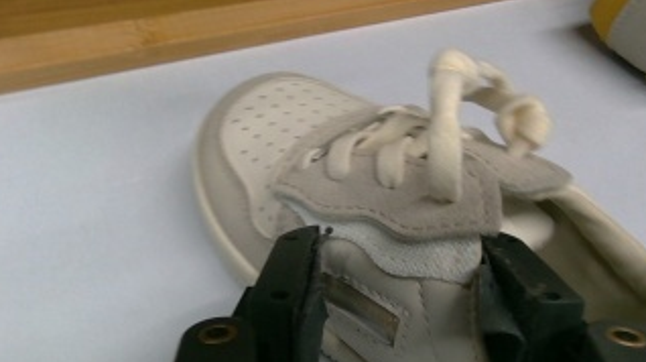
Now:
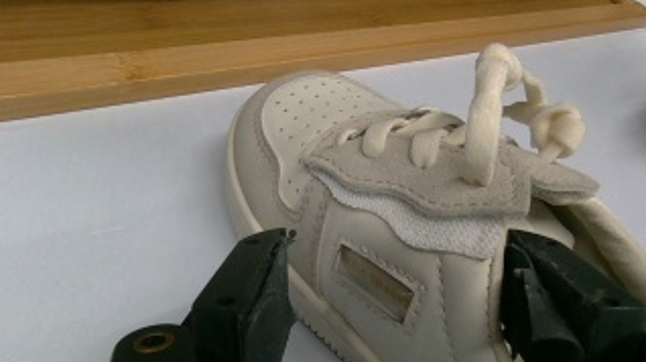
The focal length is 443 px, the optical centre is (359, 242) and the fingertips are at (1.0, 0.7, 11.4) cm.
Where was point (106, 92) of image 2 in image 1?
[125, 57]
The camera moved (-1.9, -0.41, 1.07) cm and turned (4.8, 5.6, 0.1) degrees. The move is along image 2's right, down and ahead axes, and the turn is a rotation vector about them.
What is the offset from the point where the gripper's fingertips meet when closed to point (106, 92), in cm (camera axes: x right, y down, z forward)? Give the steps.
Match in image 1: (125, 57)
Lens distortion: small
With the camera's turn undone = (125, 57) rotated by (-4.8, -5.6, -0.1) degrees = (75, 90)
Disparity in x = 75 - 106 = -31 px
Pixels from centre = 75 - 359 = -284 px
Depth = (focal length · move right - pixels from centre · move ahead) / disparity = (443 · (-1.9) - (-284) · 1.07) / (-31) = (-841.7 - (-303.88)) / (-31) = -537.82 / (-31) = 17.3 cm
Right of the camera ≈ -10.0 cm
Down from the camera ≈ -6.0 cm
Offset = (right, down, depth) - fingertips = (-10.0, -6.0, 17.3) - (1.0, 0.7, 11.4) = (-11.0, -6.7, 5.9) cm
Between the fingers? no
